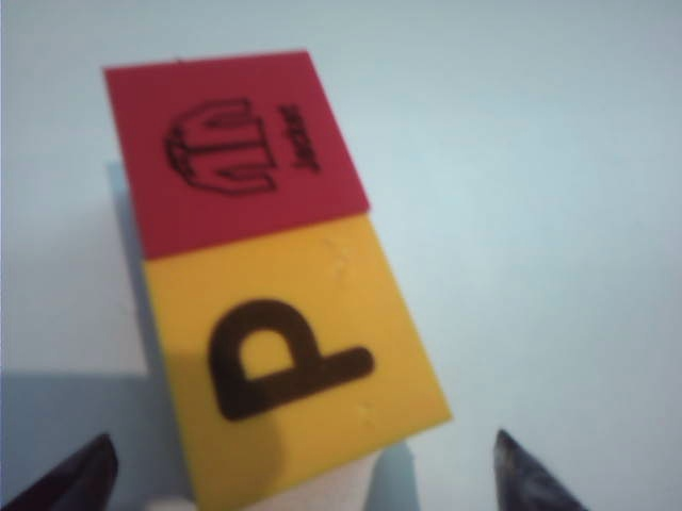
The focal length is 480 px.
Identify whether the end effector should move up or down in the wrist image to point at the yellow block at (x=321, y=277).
Up.
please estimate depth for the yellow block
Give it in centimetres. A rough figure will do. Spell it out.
Eleven centimetres.
